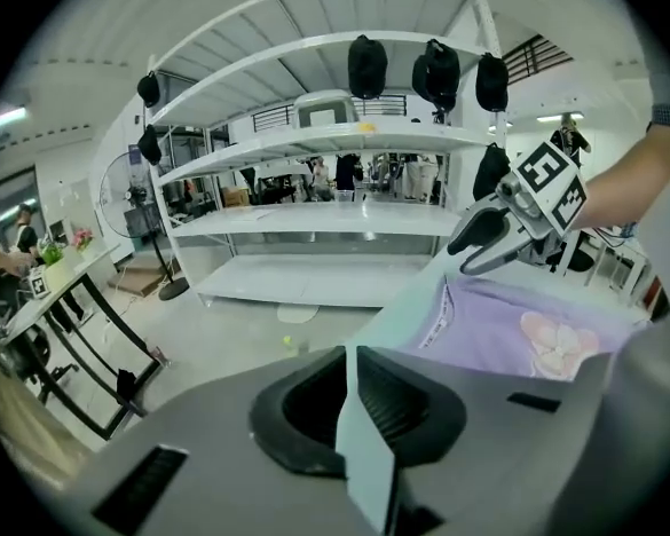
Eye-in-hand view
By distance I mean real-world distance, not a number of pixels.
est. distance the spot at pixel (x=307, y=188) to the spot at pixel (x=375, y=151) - 1.164 meters.
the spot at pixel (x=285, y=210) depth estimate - 1.068 meters.
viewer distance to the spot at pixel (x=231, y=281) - 1.254 meters.
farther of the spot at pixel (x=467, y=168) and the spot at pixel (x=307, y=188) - The spot at pixel (x=307, y=188).
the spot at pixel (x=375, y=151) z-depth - 1.034 meters.
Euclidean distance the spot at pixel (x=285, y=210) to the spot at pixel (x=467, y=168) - 1.199 meters.
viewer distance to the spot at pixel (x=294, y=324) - 1.068 meters.
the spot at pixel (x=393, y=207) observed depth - 1.012 meters.
